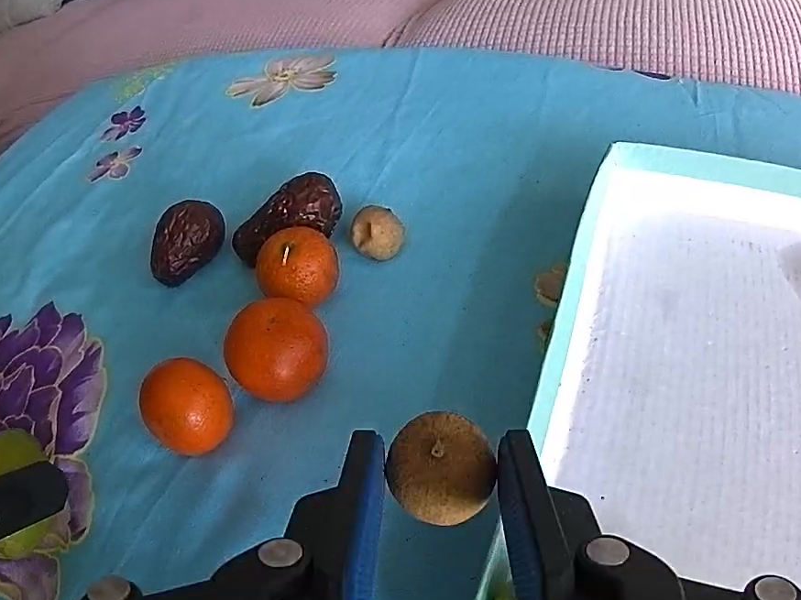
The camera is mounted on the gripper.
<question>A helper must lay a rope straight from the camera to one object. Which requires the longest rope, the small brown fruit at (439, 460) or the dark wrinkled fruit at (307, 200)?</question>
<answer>the dark wrinkled fruit</answer>
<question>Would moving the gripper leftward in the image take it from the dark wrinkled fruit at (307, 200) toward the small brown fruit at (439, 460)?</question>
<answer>no</answer>
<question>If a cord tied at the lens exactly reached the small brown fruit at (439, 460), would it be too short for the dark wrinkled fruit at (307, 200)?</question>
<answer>yes</answer>
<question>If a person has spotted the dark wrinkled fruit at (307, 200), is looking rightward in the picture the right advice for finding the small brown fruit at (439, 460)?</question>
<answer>yes</answer>
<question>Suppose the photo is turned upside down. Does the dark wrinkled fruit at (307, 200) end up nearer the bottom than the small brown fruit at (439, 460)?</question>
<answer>yes</answer>
